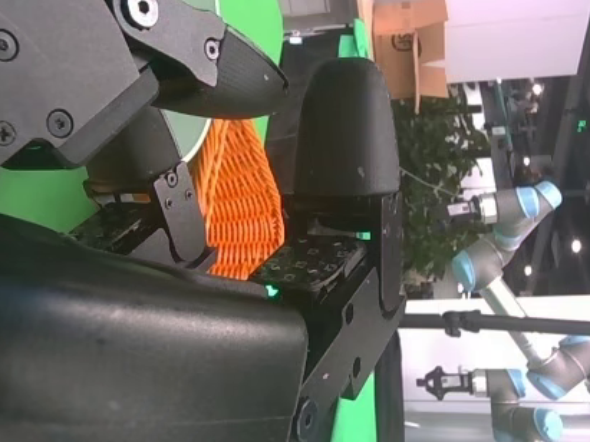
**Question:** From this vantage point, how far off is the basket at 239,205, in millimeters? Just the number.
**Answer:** 519

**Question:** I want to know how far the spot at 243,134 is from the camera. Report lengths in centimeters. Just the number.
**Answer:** 45.1

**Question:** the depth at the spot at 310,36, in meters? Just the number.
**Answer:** 1.370

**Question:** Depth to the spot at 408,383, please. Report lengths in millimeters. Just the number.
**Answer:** 1594

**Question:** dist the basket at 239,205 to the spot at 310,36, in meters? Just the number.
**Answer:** 0.966

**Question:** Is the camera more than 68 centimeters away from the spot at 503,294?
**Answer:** Yes.

